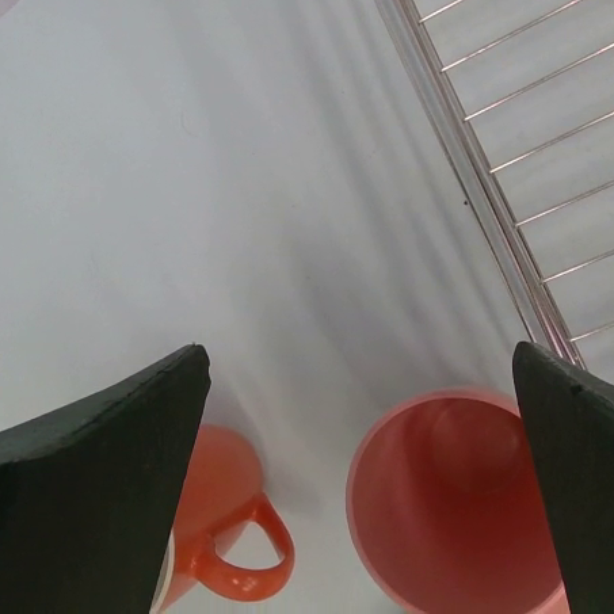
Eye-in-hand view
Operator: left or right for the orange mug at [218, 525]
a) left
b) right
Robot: a)
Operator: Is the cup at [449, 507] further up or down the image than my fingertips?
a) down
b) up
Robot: a)
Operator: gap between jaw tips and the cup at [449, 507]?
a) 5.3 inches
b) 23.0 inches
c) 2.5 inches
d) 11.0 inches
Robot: a)
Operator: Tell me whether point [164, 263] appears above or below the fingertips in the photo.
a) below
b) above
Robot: b)
